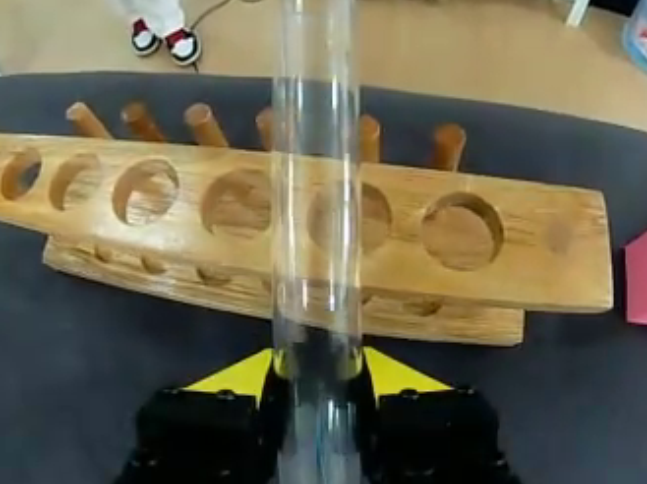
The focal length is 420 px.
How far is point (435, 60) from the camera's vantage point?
1184 mm

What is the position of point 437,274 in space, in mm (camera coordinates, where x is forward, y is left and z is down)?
(99, -28, 8)

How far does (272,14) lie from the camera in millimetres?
1319

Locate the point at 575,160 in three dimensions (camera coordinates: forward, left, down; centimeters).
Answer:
(19.8, -14.0, -4.3)

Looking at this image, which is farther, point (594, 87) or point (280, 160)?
point (594, 87)

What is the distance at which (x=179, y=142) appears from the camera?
0.219m

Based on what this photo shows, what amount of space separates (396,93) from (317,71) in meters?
0.136

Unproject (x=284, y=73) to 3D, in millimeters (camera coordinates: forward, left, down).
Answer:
(100, 10, -43)

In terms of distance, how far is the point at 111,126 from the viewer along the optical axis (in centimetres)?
23.0

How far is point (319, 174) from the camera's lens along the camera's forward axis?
10.0cm

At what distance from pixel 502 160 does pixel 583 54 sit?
1.390 meters

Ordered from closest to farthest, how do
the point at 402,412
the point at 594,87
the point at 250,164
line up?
the point at 402,412 → the point at 250,164 → the point at 594,87

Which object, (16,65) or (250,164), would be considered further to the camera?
(16,65)

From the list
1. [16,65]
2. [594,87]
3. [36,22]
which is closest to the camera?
[594,87]

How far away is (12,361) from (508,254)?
0.251 metres

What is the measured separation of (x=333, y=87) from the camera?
0.098 meters

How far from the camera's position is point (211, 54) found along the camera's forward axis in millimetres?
1294

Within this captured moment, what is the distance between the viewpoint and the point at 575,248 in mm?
97

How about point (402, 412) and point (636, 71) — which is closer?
point (402, 412)

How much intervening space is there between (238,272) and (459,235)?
60mm

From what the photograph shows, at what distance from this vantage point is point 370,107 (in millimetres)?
217

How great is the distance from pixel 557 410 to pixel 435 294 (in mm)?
119
